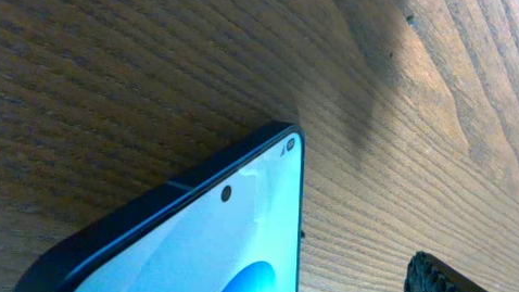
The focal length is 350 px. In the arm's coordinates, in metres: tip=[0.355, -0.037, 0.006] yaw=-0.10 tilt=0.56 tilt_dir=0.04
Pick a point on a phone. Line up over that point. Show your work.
Phone: at (175, 273)
Where the gripper would land: (274, 266)
Offset right in the picture ≈ -0.029 m
Offset up in the picture ≈ 0.019 m
Picture right, in the arm's axes = (cos(yaw), sin(yaw)) = (cos(-0.10), sin(-0.10)) = (0.995, -0.100)
Picture up, in the arm's axes = (-sin(yaw), cos(yaw)) = (0.100, 0.995)
Move = offset right * picture right + offset up * picture up = -0.029 * (0.995, -0.100) + 0.019 * (0.100, 0.995) = (-0.027, 0.022) m
New position = tip + move = (0.355, -0.037) + (-0.027, 0.022) = (0.328, -0.015) m
Distance to move = sqrt((-0.027)^2 + 0.022^2) = 0.035 m
Lined up to begin with (within 0.02 m)? 0.035 >= 0.02, so no
